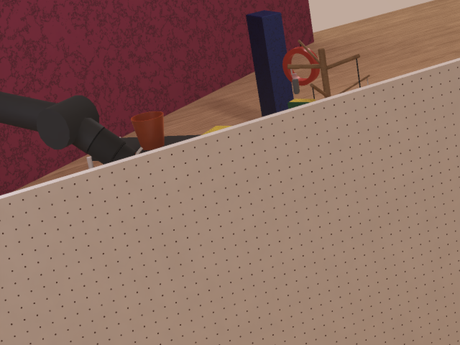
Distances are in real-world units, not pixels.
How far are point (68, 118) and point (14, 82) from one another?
328.6cm

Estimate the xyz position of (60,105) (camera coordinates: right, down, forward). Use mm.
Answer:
(-353, -139, 2113)

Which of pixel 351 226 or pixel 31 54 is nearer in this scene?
pixel 351 226

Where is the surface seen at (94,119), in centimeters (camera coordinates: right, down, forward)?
(-28.7, -11.2, 215.3)

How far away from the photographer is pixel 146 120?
8.430ft

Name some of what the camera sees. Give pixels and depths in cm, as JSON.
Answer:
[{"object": "cup", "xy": [149, 129], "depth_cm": 258.1}]

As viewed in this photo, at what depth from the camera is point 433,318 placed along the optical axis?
243.5 centimetres

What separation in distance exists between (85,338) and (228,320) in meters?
0.319

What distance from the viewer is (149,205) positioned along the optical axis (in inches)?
79.81

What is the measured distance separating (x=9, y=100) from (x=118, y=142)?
0.281 meters

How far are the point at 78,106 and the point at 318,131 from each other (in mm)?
509

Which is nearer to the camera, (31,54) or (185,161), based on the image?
(185,161)

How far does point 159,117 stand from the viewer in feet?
8.473

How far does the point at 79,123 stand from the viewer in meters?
2.113

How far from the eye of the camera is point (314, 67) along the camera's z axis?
2.615 metres

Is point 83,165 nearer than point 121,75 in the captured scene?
Yes

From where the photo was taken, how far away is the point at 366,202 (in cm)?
227.1

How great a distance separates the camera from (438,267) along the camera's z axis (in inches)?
94.75
